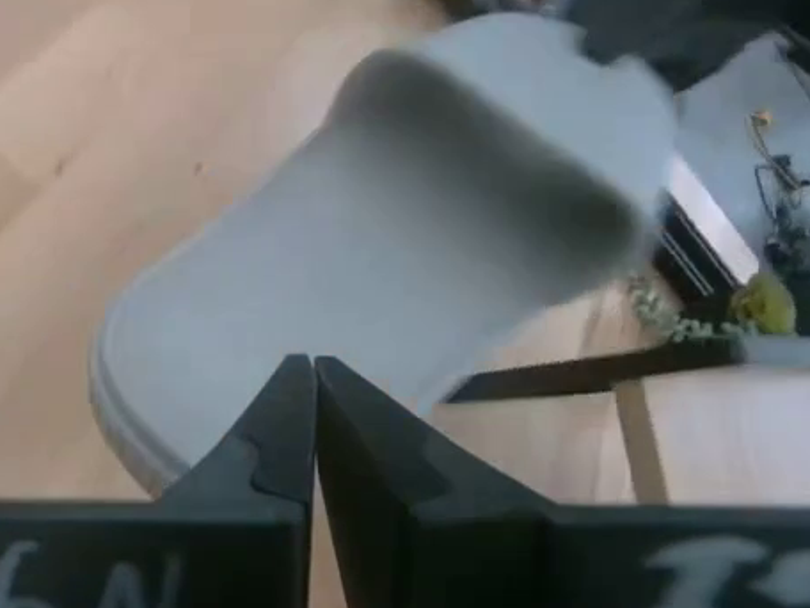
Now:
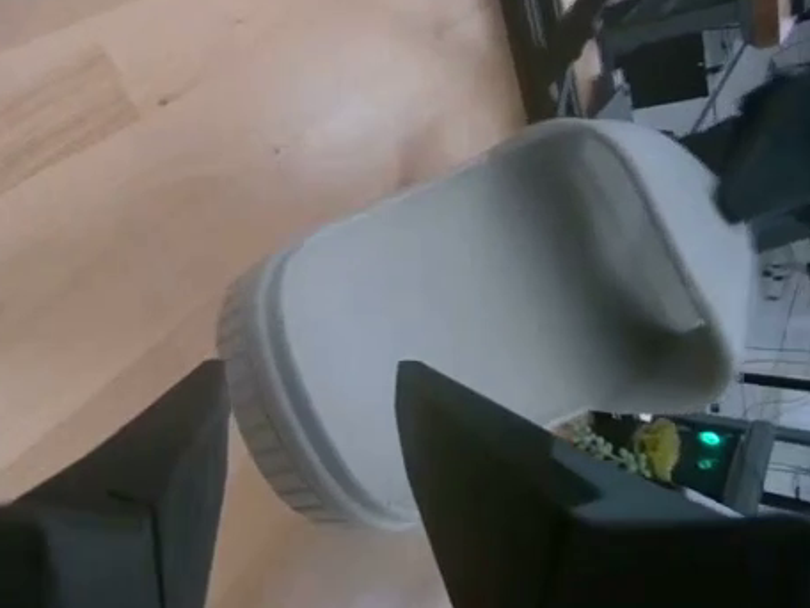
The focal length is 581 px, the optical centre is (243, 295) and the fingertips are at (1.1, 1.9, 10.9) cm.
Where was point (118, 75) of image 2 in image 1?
[5, 160]
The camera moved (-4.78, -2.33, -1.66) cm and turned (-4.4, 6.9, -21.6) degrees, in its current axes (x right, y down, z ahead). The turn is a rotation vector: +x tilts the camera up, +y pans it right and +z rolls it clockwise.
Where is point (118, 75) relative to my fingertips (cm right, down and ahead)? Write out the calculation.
Same point in image 1: (5, 160)
Lens distortion: small
Without the rotation = (5, 160) rotated by (4.4, -6.9, 21.6) degrees = (-5, 5)
Parallax in x = -5 - 118 = -123 px
Pixels from centre = -5 - 243 = -248 px
Depth = (focal length * move right - pixels from centre * move ahead) / parallax = (581 * (-4.78) - (-248) * (-1.66)) / (-123) = (-2777.18 - 411.68) / (-123) = -3188.86 / (-123) = 25.9 cm
Right of the camera = (x - centre x) * depth / focal length = (118 - 243) * 25.9 / 581 = -5.6 cm
Down from the camera = (y - centre y) * depth / focal length = (75 - 295) * 25.9 / 581 = -9.8 cm
From the fingertips = (right, down, depth) - fingertips = (-5.6, -9.8, 25.9) - (1.1, 1.9, 10.9) = (-6.7, -11.7, 15.0) cm
Would closing now pinch that exact spot? no
